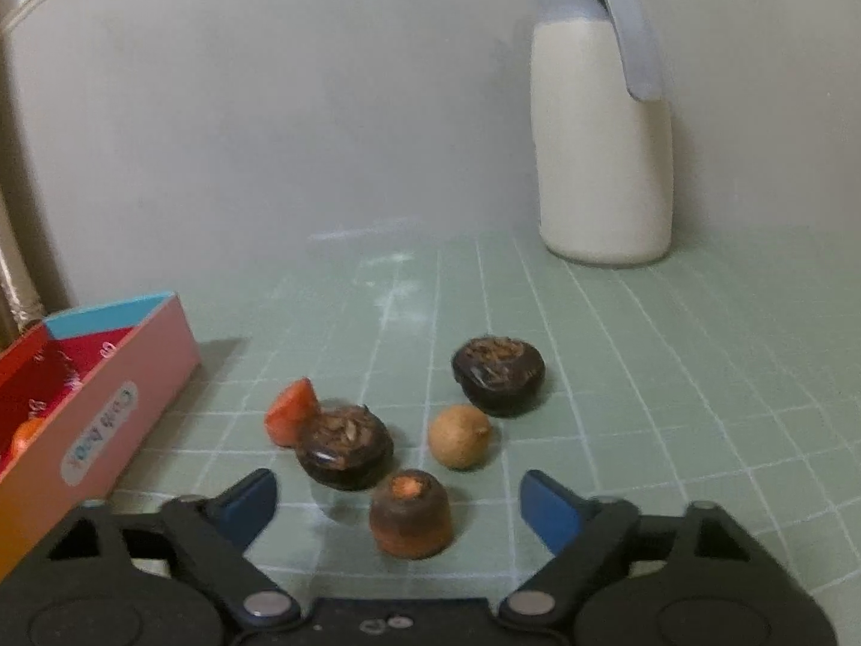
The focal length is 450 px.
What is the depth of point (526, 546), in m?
0.15
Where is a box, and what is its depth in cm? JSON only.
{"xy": [112, 419], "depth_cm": 21.1}
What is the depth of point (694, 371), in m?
0.21
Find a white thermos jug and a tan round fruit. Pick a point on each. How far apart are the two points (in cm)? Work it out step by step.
White thermos jug: at (604, 142), depth ≈ 28.8 cm
Tan round fruit: at (460, 437), depth ≈ 17.7 cm
Gap in the image plane ≈ 24.4 cm
Depth gap = 28.8 − 17.7 = 11.1 cm
Distance = √(gap in the image plane² + depth gap²) = √(24.4² + 11.1²) = 26.8 cm
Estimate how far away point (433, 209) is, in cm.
47.3
